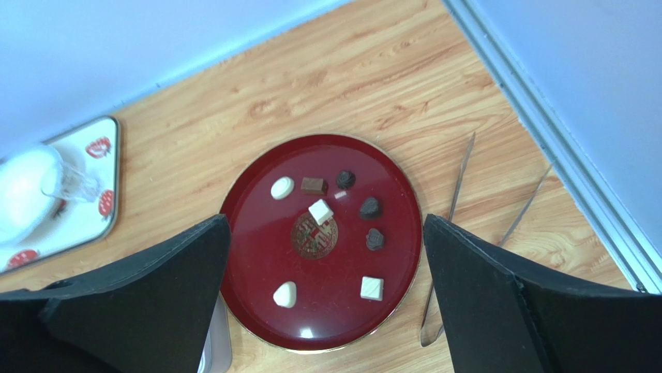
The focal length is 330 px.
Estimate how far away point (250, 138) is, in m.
0.573
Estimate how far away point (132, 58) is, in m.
0.639
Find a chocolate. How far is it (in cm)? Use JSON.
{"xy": [345, 179], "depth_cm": 47.6}
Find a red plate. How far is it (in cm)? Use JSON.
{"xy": [283, 250], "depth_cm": 48.0}
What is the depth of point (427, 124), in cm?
49.2
